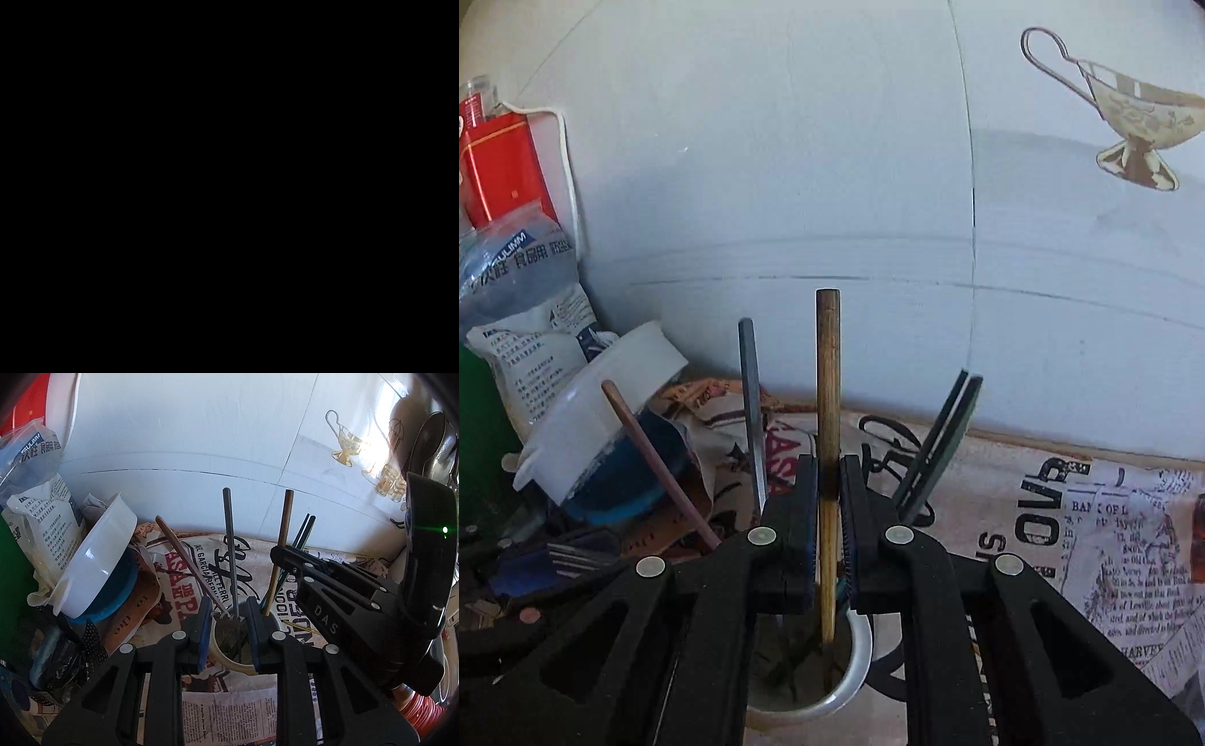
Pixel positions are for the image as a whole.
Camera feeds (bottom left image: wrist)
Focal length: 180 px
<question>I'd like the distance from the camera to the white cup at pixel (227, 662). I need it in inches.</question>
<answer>6.3</answer>
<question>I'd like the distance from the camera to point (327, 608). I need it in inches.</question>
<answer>3.1</answer>
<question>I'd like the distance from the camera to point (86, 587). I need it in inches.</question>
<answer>5.2</answer>
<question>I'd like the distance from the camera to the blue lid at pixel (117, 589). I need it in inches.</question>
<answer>8.4</answer>
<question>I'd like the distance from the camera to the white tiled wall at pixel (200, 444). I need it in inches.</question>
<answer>8.2</answer>
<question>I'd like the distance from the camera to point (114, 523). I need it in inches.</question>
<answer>6.2</answer>
